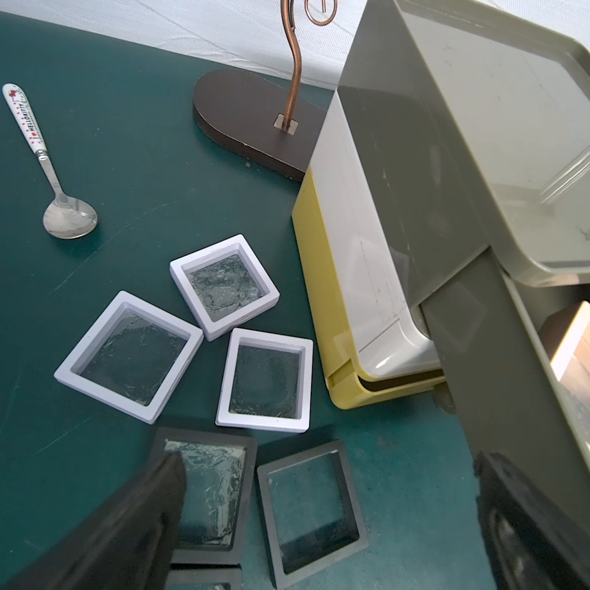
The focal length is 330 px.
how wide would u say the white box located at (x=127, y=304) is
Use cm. Approximately 7.1 centimeters.
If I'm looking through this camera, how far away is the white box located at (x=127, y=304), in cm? Approximately 25.1 centimeters.
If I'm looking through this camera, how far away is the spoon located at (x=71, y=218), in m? Approximately 0.265 meters.
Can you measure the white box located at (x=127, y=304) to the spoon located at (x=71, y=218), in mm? Approximately 85 millimeters.
